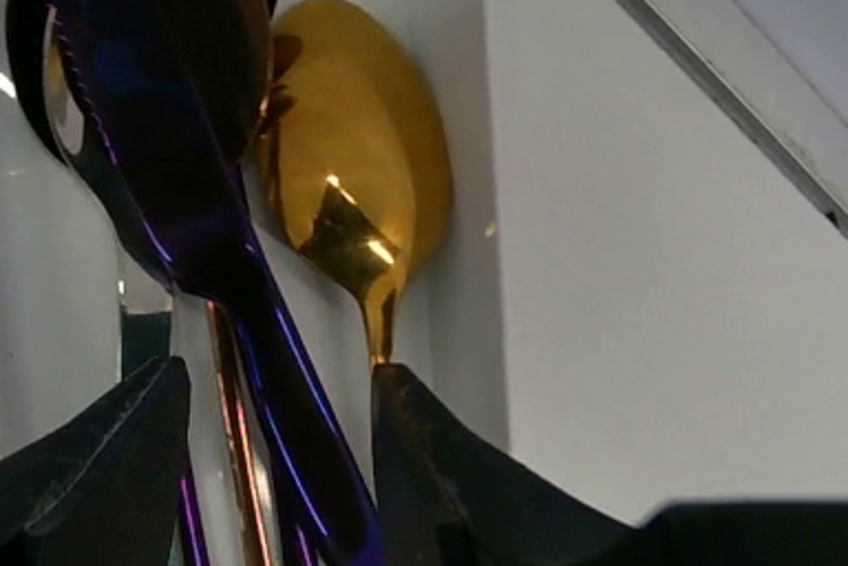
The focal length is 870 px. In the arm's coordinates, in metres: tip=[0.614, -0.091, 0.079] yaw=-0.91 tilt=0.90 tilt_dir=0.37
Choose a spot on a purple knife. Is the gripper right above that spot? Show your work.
Purple knife: at (164, 158)
Spot straight below the gripper: (218, 351)
Offset right in the image ≈ -0.018 m
Offset up in the image ≈ 0.038 m
Image right, in the arm's axes = (cos(yaw), sin(yaw)) = (cos(-0.91), sin(-0.91)) = (0.614, -0.790)
Image up, in the arm's axes = (-sin(yaw), cos(yaw)) = (0.790, 0.614)
Move = offset right · image right + offset up · image up = -0.018 · (0.614, -0.790) + 0.038 · (0.790, 0.614) = (0.019, 0.038) m
Goal = tip + move = (0.614, -0.091) + (0.019, 0.038) = (0.633, -0.053) m
Distance to move = √(0.019² + 0.038²) = 0.042 m
Lined up (within 0.02 m)? 0.042 ≥ 0.02, so no
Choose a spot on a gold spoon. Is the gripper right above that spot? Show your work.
Gold spoon: at (358, 158)
Spot straight below the gripper: (218, 351)
Offset right in the image ≈ 0.028 m
Offset up in the image ≈ 0.042 m
Image right, in the arm's axes = (cos(yaw), sin(yaw)) = (cos(-0.91), sin(-0.91)) = (0.614, -0.790)
Image up, in the arm's axes = (-sin(yaw), cos(yaw)) = (0.790, 0.614)
Move = offset right · image right + offset up · image up = 0.028 · (0.614, -0.790) + 0.042 · (0.790, 0.614) = (0.050, 0.004) m
Goal = tip + move = (0.614, -0.091) + (0.050, 0.004) = (0.664, -0.087) m
Distance to move = √(0.050² + 0.004²) = 0.050 m
Lined up (within 0.02 m)? 0.050 ≥ 0.02, so no
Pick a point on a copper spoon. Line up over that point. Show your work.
Copper spoon: at (202, 3)
Spot straight below the gripper: (218, 351)
Offset right in the image ≈ -0.009 m
Offset up in the image ≈ 0.069 m
Image right, in the arm's axes = (cos(yaw), sin(yaw)) = (cos(-0.91), sin(-0.91)) = (0.614, -0.790)
Image up, in the arm's axes = (-sin(yaw), cos(yaw)) = (0.790, 0.614)
Move = offset right · image right + offset up · image up = -0.009 · (0.614, -0.790) + 0.069 · (0.790, 0.614) = (0.049, 0.049) m
Goal = tip + move = (0.614, -0.091) + (0.049, 0.049) = (0.663, -0.042) m
Distance to move = √(0.049² + 0.049²) = 0.069 m
Already lined up (within 0.02 m)? 0.069 ≥ 0.02, so no
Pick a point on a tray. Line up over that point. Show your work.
Tray: at (469, 69)
Spot straight below the gripper: (218, 351)
Offset right in the image ≈ 0.048 m
Offset up in the image ≈ 0.060 m
Image right, in the arm's axes = (cos(yaw), sin(yaw)) = (cos(-0.91), sin(-0.91)) = (0.614, -0.790)
Image up, in the arm's axes = (-sin(yaw), cos(yaw)) = (0.790, 0.614)
Move = offset right · image right + offset up · image up = 0.048 · (0.614, -0.790) + 0.060 · (0.790, 0.614) = (0.077, -0.001) m
Goal = tip + move = (0.614, -0.091) + (0.077, -0.001) = (0.691, -0.092) m
Distance to move = √(0.077² + (-0.001)²) = 0.077 m
Already lined up (within 0.02 m)? 0.077 ≥ 0.02, so no
